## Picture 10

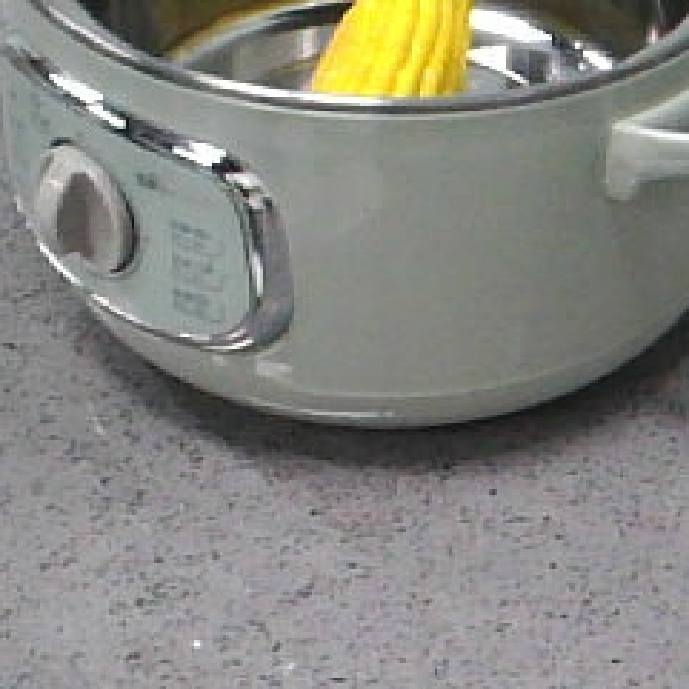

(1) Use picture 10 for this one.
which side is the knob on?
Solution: left
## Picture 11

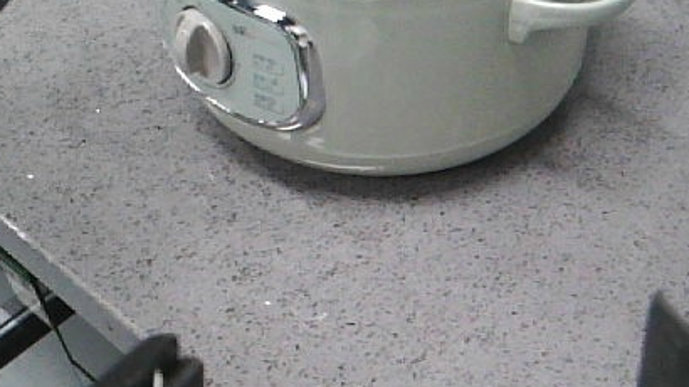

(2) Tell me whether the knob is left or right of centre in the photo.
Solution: left
